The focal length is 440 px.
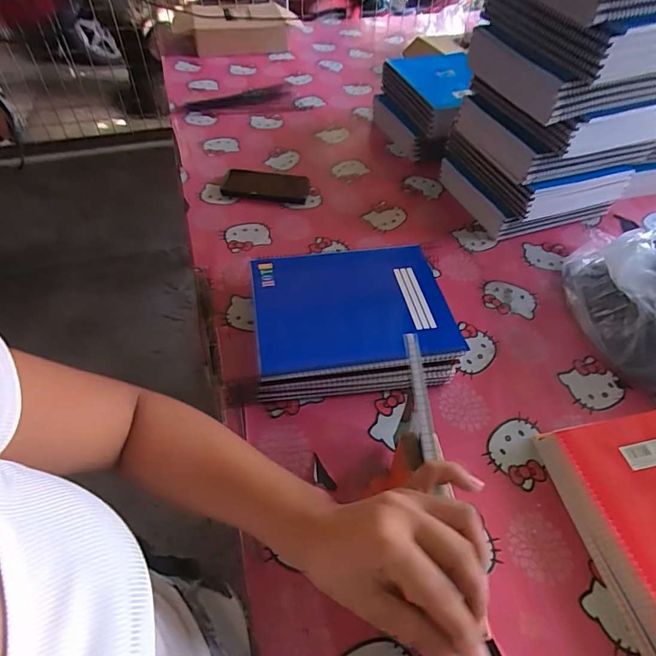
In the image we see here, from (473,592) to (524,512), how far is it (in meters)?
0.282

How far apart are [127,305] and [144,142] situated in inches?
25.31

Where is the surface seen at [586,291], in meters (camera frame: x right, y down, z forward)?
(0.393, -0.056, 0.663)

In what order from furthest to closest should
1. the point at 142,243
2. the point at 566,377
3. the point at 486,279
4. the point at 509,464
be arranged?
the point at 142,243 → the point at 486,279 → the point at 566,377 → the point at 509,464

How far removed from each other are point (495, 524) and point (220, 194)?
0.718m

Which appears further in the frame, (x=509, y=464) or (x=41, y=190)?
(x=41, y=190)

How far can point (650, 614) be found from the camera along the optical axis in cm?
40.9

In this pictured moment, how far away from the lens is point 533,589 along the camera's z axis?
16.92 inches

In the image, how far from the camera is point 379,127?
3.384 feet

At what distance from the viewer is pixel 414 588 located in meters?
0.234

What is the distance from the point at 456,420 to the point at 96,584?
441 millimetres

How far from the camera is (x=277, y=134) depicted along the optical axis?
40.81 inches

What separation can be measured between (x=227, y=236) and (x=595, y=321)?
0.598 m

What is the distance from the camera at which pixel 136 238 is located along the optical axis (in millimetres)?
1846

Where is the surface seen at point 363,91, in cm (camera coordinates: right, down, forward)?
(9.3, -61.9, 114.2)

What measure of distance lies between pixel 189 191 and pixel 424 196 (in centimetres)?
45.9

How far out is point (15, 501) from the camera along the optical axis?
19.4cm

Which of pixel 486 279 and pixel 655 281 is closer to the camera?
pixel 655 281

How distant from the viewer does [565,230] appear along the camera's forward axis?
0.788m

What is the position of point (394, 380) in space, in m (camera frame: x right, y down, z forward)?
(0.083, 0.066, 0.548)

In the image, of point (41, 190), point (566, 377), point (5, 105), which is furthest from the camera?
point (41, 190)

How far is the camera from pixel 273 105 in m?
1.082

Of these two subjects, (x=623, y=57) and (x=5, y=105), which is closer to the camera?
(x=623, y=57)
